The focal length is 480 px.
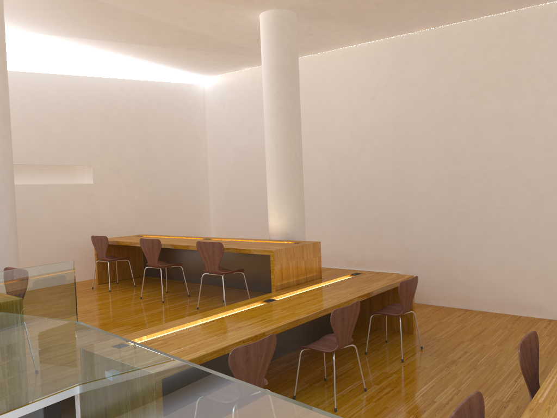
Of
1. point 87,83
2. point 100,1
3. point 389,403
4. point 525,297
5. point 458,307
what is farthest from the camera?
point 87,83

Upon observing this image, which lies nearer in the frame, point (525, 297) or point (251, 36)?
point (525, 297)

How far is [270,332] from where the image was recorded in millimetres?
3223

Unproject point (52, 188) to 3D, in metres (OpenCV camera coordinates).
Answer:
(-3.07, -0.28, 6.55)

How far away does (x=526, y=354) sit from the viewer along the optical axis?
8.26 feet

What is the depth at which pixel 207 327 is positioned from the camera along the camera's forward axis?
3.34 meters

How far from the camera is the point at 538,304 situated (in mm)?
5365

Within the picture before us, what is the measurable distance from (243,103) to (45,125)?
3.06 metres

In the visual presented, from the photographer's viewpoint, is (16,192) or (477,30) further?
(16,192)

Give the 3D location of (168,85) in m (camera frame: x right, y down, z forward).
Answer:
(-1.84, -2.06, 8.06)

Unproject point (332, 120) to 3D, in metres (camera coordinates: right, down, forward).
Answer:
(0.77, -1.28, 6.97)

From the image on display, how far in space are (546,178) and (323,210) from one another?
295 centimetres

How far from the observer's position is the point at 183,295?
5.55m

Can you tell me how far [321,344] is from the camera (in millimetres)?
3585

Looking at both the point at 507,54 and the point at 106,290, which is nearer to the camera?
the point at 507,54

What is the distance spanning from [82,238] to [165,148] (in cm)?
202

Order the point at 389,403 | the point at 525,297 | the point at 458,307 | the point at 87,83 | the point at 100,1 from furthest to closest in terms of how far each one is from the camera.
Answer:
1. the point at 87,83
2. the point at 458,307
3. the point at 525,297
4. the point at 100,1
5. the point at 389,403

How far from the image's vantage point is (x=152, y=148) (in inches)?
307

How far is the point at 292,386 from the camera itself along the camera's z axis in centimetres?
376

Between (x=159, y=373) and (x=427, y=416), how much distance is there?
1.87 metres

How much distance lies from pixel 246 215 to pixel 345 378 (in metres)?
4.60

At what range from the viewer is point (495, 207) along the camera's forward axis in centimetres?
561

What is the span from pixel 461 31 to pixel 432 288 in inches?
125
